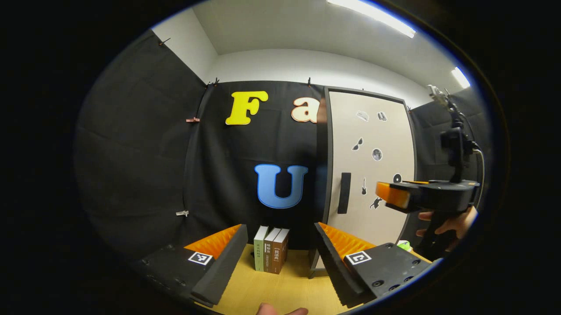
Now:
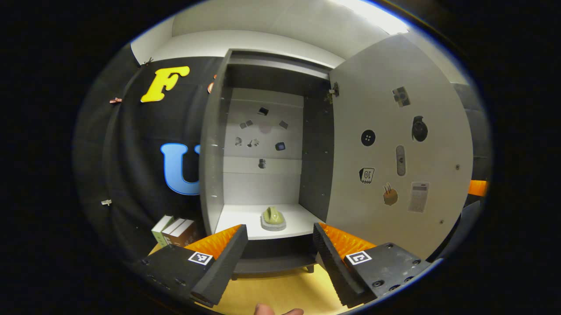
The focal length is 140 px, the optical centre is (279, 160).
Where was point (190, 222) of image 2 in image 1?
[286, 231]
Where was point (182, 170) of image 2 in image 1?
[274, 187]
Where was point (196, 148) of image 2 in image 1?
[289, 168]
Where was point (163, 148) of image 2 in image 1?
[257, 168]
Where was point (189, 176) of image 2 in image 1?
[282, 192]
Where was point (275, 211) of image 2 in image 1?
hidden
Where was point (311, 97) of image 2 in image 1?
hidden
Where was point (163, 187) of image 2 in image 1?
[254, 201]
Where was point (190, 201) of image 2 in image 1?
[280, 213]
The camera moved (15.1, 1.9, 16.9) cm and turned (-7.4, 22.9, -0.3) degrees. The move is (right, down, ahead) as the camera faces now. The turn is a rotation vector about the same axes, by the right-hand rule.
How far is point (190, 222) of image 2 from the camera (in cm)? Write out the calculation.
Match in image 1: (286, 231)
Lens distortion: too large to triangulate
Estimated depth ≈ 43.1 cm
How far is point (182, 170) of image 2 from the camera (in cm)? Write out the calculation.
Match in image 1: (274, 187)
Lens distortion: too large to triangulate
Estimated depth ≈ 58.6 cm
